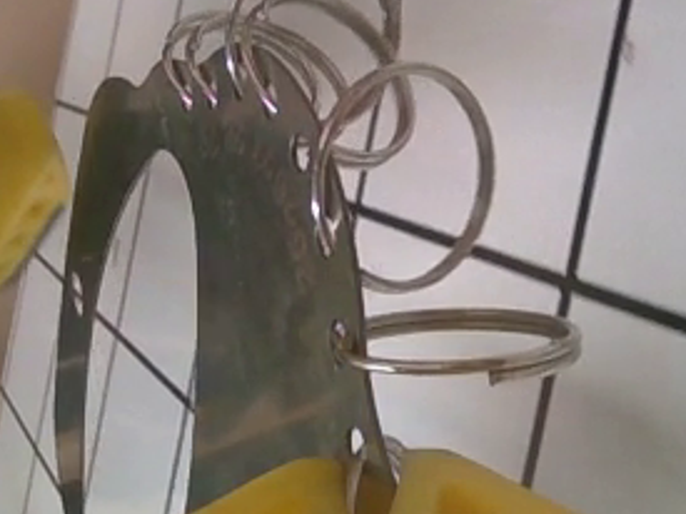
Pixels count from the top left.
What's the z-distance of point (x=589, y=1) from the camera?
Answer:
about 9.3in
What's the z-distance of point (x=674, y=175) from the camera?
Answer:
about 8.3in
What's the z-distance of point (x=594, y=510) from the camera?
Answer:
about 8.7in
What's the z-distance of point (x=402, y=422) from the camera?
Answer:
about 11.3in
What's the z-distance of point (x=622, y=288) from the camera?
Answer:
about 8.7in
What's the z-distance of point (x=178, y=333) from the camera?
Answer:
about 17.0in
